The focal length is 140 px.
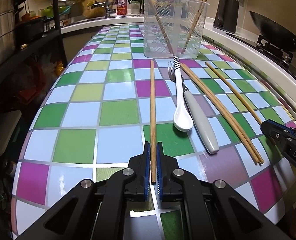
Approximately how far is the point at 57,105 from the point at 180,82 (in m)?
0.19

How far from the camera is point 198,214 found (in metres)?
0.04

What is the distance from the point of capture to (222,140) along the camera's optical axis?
0.460ft

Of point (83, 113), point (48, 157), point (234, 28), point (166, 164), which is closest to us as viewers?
point (166, 164)

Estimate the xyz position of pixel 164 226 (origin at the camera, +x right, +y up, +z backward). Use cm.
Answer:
(1.2, -8.6, -8.2)

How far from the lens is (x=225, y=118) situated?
164 mm

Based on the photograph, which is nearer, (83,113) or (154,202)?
(154,202)

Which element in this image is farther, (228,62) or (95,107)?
(228,62)

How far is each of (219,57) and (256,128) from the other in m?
0.27

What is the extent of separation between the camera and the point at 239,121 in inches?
6.36

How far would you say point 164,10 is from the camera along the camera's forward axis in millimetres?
213

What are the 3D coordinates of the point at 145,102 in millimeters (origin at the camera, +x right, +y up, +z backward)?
(-3, 25, -183)

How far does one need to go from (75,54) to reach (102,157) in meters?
0.94

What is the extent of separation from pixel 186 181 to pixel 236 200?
0.03m

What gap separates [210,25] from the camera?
0.67 m

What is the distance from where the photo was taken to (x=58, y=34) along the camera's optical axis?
58.5 cm

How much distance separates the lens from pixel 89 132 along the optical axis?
0.14 metres

